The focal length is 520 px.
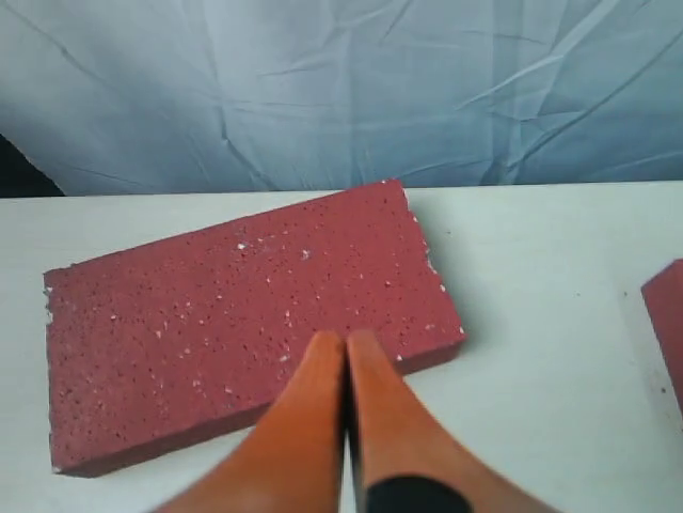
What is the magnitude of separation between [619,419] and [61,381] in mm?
333

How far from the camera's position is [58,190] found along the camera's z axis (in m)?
0.541

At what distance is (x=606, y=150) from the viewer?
0.475 meters

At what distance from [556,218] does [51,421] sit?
13.99 inches

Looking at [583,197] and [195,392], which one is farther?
[583,197]

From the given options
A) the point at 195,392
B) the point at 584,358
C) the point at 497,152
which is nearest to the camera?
the point at 195,392

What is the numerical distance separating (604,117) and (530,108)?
0.065 metres

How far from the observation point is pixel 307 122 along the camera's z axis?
43.6 centimetres

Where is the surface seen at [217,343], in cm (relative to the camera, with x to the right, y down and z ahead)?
(-7.1, 6.4, 30.4)

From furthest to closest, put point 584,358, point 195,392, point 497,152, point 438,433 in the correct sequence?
point 497,152 → point 584,358 → point 195,392 → point 438,433

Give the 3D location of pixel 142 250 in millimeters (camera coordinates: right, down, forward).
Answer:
(-125, 11, 334)

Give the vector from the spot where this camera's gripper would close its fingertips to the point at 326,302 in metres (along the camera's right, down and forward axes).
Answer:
(-0.010, 0.010, 0.195)

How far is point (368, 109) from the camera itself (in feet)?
1.383

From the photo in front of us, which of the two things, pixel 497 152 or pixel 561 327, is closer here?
pixel 561 327

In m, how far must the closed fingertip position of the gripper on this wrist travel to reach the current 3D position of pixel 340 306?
0.195

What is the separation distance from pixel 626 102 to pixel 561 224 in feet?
0.386

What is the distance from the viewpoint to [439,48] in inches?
14.44

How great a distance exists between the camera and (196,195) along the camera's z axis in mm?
411

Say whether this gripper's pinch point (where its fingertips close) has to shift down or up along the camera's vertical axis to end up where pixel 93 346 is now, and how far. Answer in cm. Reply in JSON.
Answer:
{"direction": "down", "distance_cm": 3.4}

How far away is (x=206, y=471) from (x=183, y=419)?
0.188 feet

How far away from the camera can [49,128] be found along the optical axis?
445 millimetres

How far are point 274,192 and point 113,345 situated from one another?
6.53 inches

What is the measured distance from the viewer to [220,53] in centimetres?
36.8

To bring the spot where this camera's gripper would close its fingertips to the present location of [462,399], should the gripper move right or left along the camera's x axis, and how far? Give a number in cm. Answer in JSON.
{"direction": "right", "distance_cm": 7.7}

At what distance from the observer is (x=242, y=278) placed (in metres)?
0.323

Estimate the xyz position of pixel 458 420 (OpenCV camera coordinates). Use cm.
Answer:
(7.5, 11.8, 33.3)
